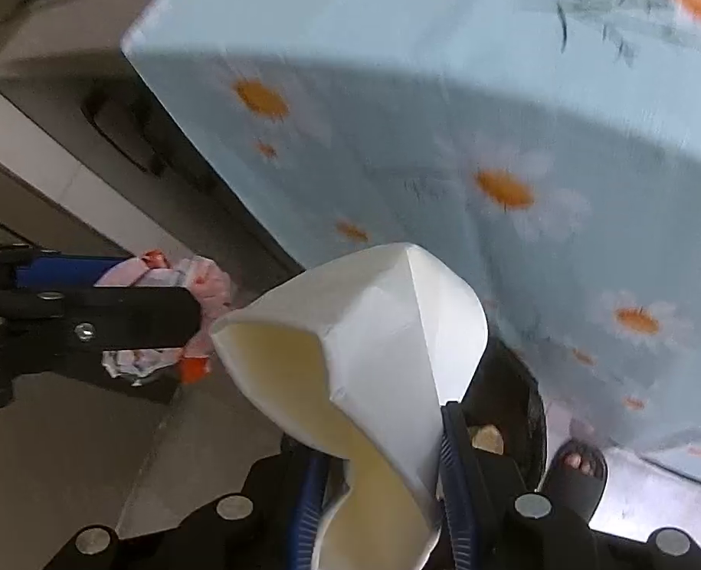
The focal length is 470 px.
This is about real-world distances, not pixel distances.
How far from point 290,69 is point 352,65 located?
0.028 m

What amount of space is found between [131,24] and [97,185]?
0.586 meters

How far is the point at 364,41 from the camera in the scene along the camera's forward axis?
134 millimetres

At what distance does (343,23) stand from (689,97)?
0.360 ft

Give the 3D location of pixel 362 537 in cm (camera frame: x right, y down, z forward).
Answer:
(0.2, 6.2, 10.5)

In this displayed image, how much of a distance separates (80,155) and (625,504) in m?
1.146

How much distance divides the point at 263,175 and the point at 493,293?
0.153 meters

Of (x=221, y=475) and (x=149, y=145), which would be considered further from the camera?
(x=221, y=475)

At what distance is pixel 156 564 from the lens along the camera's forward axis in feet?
0.214

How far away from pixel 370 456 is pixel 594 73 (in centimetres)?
11.2

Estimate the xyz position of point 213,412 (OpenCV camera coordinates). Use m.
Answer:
(-0.328, 0.298, 1.055)

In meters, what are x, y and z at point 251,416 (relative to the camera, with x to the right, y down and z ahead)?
(-0.226, 0.295, 1.022)

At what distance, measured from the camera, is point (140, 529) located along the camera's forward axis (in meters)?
1.021

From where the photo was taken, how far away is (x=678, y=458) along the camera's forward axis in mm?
369

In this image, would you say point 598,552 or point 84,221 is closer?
point 598,552

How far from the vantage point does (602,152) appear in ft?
0.369

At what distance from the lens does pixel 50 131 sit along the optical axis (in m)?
0.564

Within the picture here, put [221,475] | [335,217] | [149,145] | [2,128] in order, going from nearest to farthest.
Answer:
1. [335,217]
2. [149,145]
3. [2,128]
4. [221,475]

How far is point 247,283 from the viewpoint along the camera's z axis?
1122mm

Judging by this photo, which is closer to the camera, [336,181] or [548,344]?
[336,181]

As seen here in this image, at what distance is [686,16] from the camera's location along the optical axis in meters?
0.103

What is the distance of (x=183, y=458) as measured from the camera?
1.046 meters

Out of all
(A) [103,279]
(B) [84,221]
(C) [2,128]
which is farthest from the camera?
(B) [84,221]
